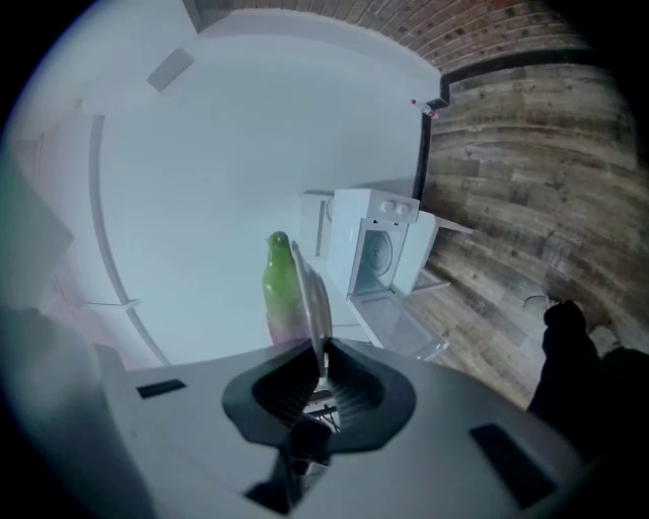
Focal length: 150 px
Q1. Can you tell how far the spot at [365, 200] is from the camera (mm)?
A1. 474 millimeters

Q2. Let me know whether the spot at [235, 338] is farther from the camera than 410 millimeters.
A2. yep

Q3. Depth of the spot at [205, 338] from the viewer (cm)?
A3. 88.8 centimeters

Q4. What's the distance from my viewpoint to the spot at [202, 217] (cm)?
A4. 61.9 centimeters

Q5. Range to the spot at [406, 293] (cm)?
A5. 63.2 centimeters

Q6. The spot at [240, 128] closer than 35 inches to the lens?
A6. yep

